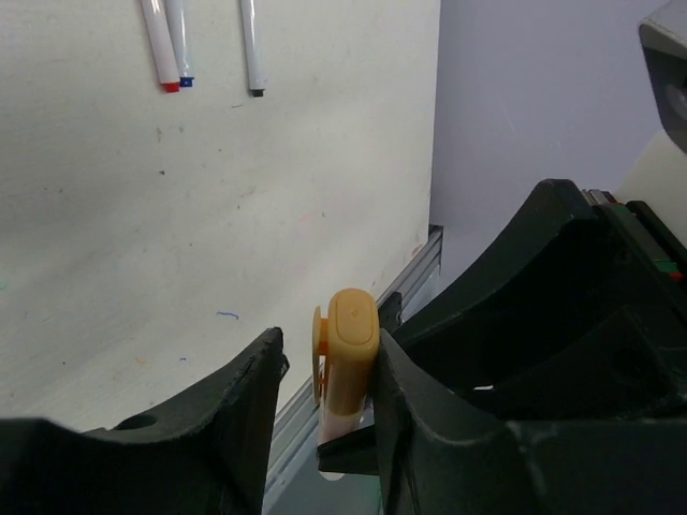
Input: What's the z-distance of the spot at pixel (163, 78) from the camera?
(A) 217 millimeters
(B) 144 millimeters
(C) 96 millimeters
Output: A
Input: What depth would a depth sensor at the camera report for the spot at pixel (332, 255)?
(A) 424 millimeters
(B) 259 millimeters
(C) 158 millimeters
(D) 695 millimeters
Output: A
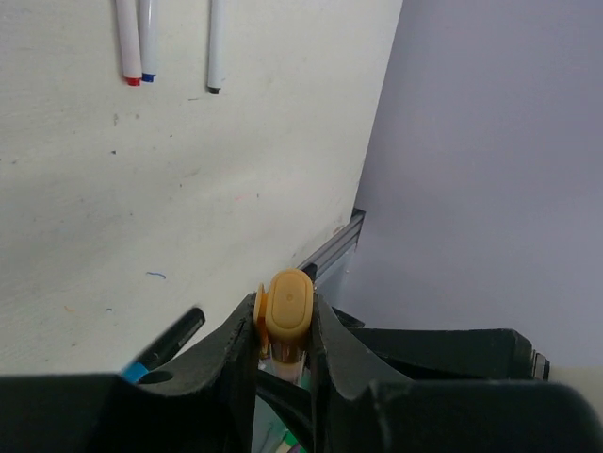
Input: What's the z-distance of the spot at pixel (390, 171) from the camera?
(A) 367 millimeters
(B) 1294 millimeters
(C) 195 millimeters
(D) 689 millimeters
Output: D
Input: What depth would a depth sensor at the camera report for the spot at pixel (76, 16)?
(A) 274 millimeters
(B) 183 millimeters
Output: B
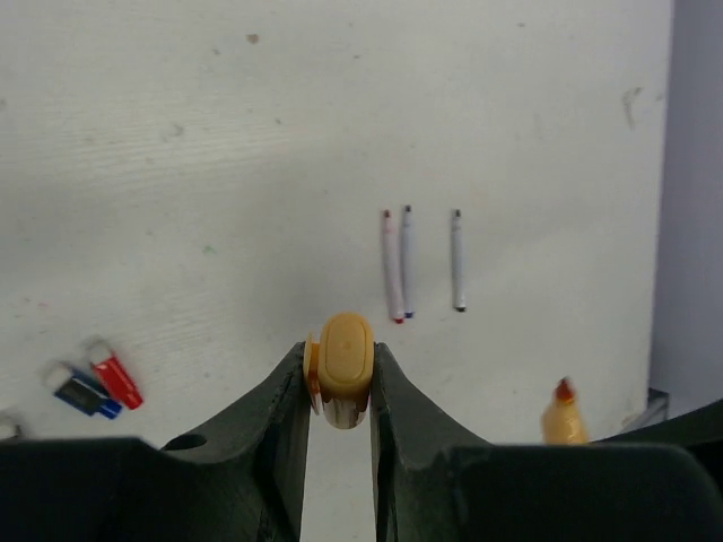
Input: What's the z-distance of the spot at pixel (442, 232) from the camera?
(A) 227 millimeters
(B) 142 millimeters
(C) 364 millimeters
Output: C
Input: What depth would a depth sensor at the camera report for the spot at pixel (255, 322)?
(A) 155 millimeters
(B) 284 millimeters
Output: B
